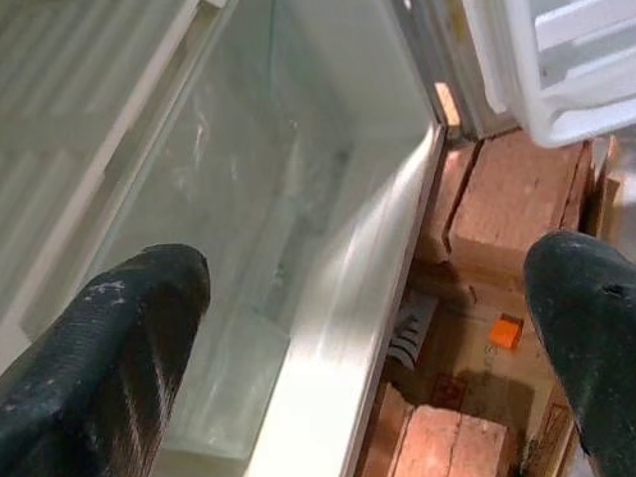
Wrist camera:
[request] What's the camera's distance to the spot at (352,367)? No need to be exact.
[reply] Around 0.45 m.
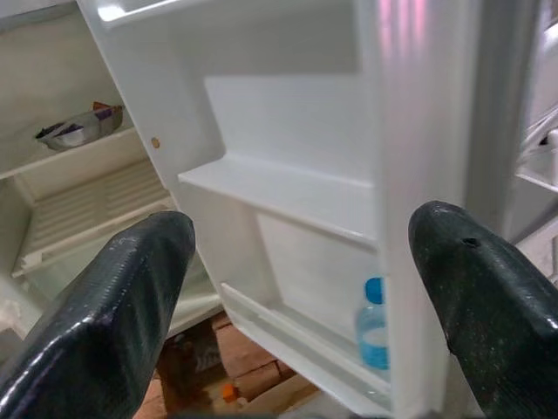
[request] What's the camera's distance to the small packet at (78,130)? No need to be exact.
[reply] Around 0.63 m.
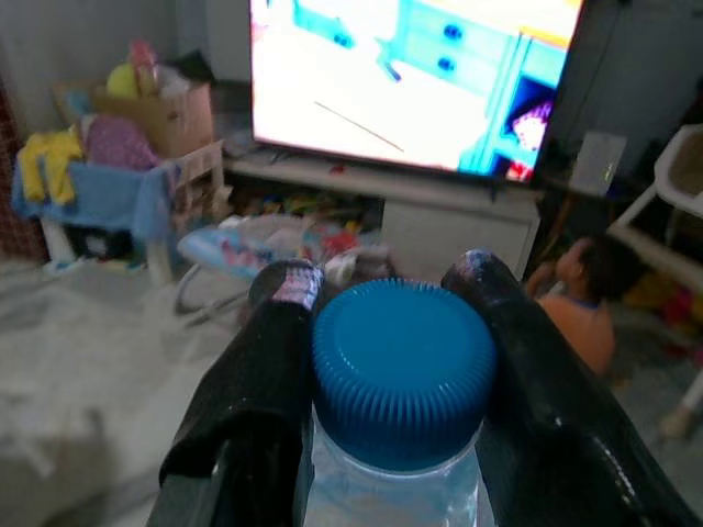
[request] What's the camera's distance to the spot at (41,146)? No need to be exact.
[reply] Around 1.35 m.
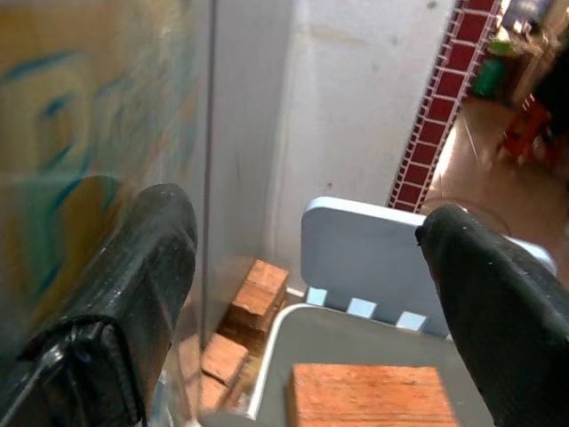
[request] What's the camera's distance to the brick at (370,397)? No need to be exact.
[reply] Around 0.44 m.
